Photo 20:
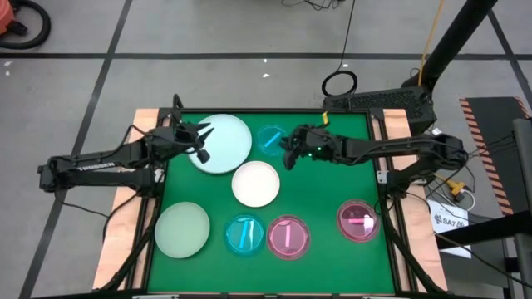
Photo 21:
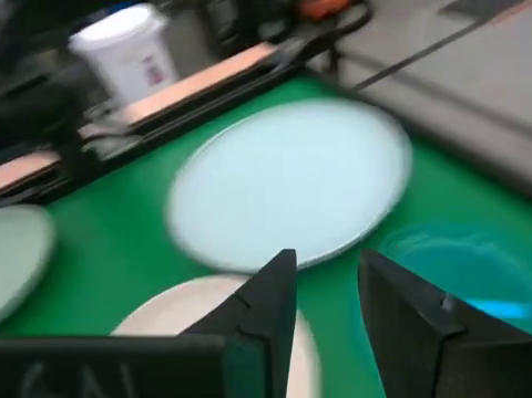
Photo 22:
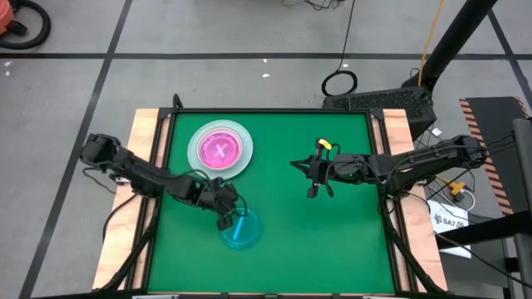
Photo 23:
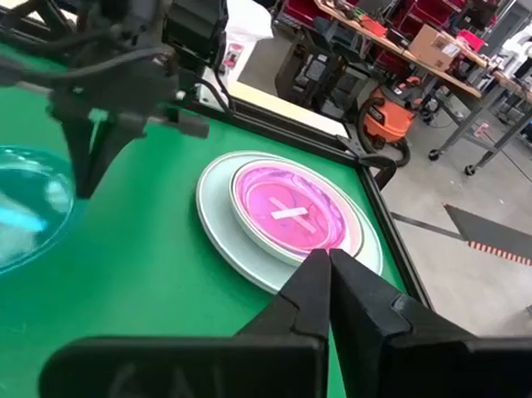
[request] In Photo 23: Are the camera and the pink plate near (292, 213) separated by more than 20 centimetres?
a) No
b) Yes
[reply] b) Yes
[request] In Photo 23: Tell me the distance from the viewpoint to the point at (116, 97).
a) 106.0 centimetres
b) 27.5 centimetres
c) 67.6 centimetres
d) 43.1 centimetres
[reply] b) 27.5 centimetres
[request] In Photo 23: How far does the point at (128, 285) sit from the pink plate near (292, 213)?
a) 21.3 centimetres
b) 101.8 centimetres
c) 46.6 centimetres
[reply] a) 21.3 centimetres
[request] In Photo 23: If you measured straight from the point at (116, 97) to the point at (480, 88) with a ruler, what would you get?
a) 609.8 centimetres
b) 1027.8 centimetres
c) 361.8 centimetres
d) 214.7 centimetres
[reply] c) 361.8 centimetres
